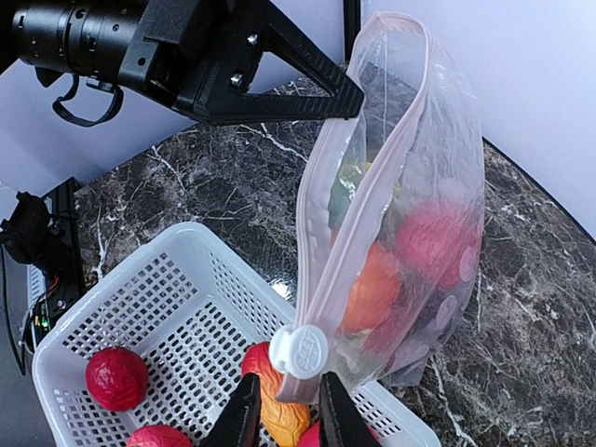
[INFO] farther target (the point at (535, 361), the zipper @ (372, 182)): The point at (535, 361)
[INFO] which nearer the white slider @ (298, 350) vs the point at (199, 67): The white slider @ (298, 350)
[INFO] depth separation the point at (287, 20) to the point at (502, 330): 7.3 inches
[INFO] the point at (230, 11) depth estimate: 4.6 inches
